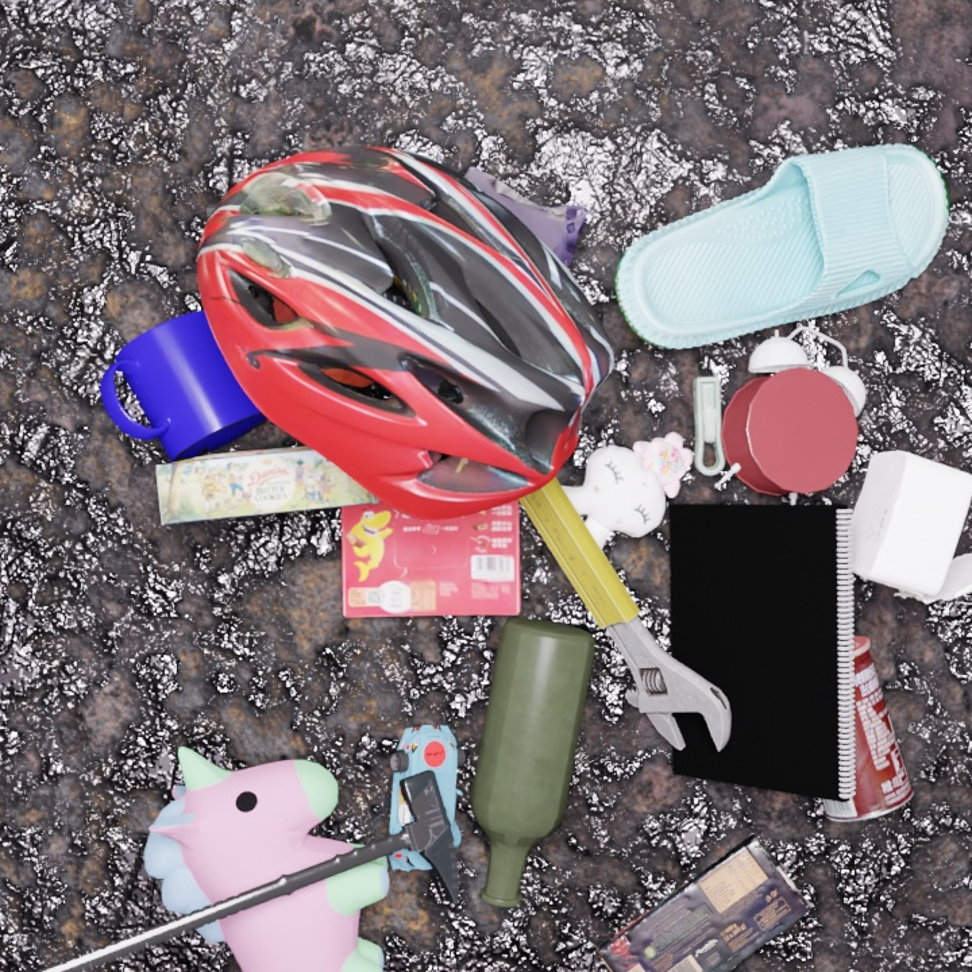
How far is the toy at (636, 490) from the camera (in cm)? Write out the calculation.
Edges: (584, 522), (692, 451)
Real size ≈ 9.7 cm
Size in the image = √((692 - 584)² + (522 - 451)²) = 129 px
Focal length ≈ 1240 px
Depth = focal length · real size / size in the image = 1240 · 9.7 / 129 = 93.2 cm
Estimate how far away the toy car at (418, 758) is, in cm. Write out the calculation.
Edges: (426, 724), (425, 870)
Real size ≈ 10.9 cm
Size in the image = √((426 - 425)² + (870 - 724)²) = 146 px
Depth = focal length · real size / size in the image = 1240 · 10.9 / 146 = 92.6 cm
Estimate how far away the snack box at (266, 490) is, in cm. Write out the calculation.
Edges: (160, 520), (376, 499)
Real size ≈ 15.2 cm
Size in the image = √((376 - 160)² + (520 - 499)²) = 217 px
Depth = focal length · real size / size in the image = 1240 · 15.2 / 217 = 86.9 cm
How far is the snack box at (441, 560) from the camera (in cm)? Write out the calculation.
Edges: (342, 560), (520, 560)
Real size ≈ 13.5 cm
Size in the image = 520 - 342 = 178 px
Depth = focal length · real size / size in the image = 1240 · 13.5 / 178 = 94.0 cm
